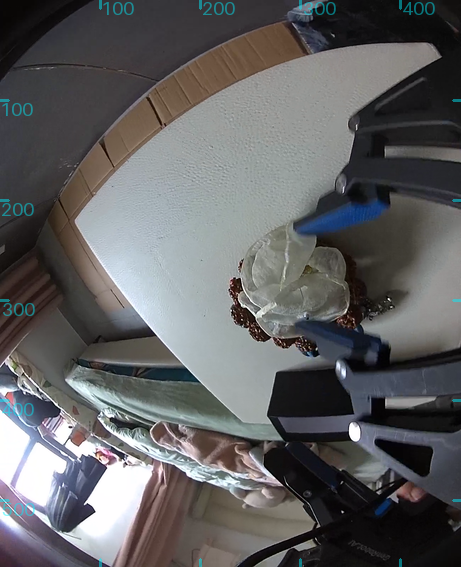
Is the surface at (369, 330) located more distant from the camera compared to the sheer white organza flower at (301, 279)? Yes
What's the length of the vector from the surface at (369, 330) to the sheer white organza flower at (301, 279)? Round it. About 12 cm
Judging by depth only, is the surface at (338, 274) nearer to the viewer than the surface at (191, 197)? Yes
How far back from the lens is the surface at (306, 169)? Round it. About 12 cm
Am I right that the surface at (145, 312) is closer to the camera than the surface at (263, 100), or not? No
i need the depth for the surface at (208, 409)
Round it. About 44 cm
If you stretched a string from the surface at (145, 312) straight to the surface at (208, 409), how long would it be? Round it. About 33 cm
